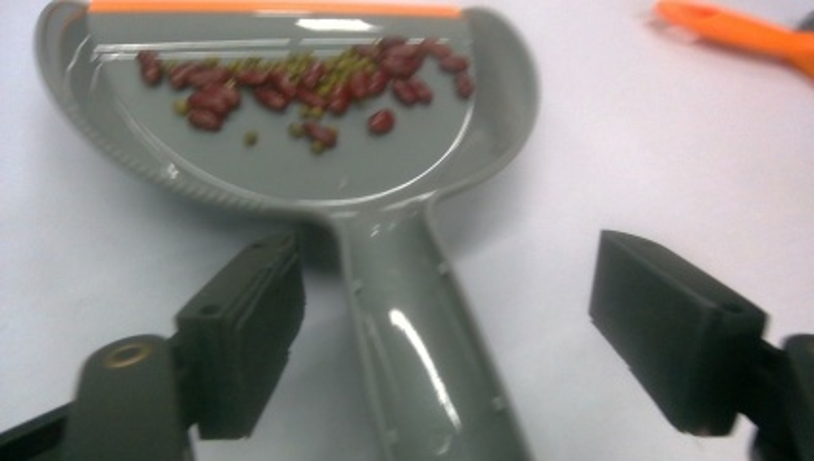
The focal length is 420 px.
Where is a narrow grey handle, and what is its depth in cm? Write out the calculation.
Pixel: (396, 317)
Endpoints: (364, 359), (475, 327)
Span in the image = √((475 − 364)² + (359 − 327)²) = 116 px
Physical span ≈ 3.6 cm
Depth = focal length × physical span ÷ span in the image = 420 × 3.6 ÷ 116 = 13.0 cm
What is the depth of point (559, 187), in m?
0.178
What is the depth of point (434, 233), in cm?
15.0
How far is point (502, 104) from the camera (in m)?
0.196
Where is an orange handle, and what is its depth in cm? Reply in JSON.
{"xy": [724, 25], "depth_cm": 25.9}
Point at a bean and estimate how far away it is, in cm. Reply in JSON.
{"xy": [383, 120], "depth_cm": 17.5}
